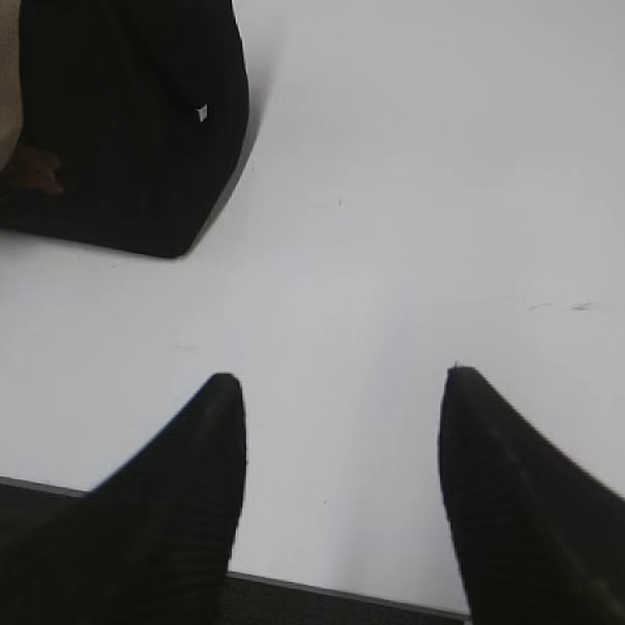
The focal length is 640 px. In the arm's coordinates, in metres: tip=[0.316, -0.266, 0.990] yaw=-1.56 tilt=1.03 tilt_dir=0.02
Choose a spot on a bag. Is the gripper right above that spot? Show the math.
Bag: pixel (129, 130)
Spot straight below the gripper: (345, 609)
Error right in the picture: about -0.118 m
Error up in the picture: about 0.228 m
Picture right, in the arm's axes = (cos(yaw), sin(yaw)) = (cos(-1.56), sin(-1.56)) = (0.011, -1.000)
Picture up, in the arm's axes = (-sin(yaw), cos(yaw)) = (1.000, 0.011)
Move = error right * picture right + error up * picture up = -0.118 * (0.011, -1.000) + 0.228 * (1.000, 0.011) = (0.227, 0.121) m
Target = tip + move = (0.316, -0.266) + (0.227, 0.121) = (0.543, -0.145) m
Length of the move = sqrt(0.227^2 + 0.121^2) = 0.257 m
Lined up (within 0.02 m)? 0.257 >= 0.02, so no
